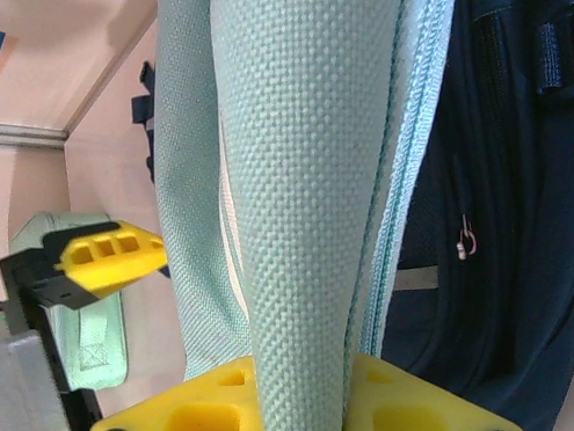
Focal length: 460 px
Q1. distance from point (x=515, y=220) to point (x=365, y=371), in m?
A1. 0.133

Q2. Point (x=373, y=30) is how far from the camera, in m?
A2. 0.054

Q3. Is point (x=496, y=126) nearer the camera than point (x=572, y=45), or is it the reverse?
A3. point (x=572, y=45)

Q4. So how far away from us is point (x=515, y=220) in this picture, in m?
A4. 0.185

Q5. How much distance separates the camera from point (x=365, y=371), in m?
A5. 0.082

